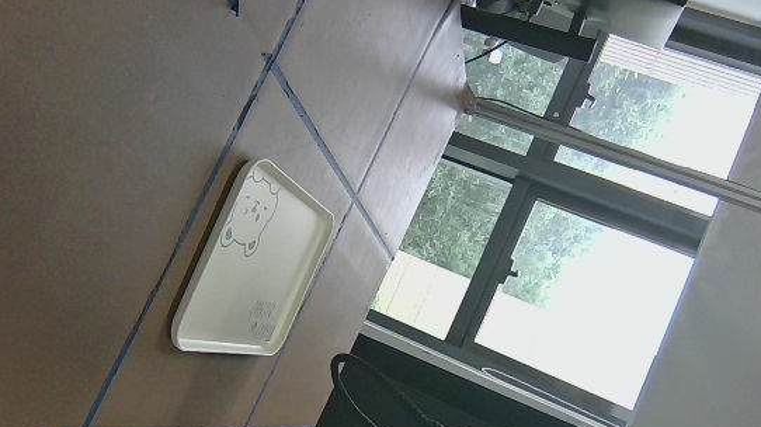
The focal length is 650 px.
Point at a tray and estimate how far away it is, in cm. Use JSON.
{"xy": [268, 239], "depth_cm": 79.6}
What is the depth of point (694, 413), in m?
2.31
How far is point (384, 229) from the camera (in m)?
1.25
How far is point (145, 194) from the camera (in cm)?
54.4
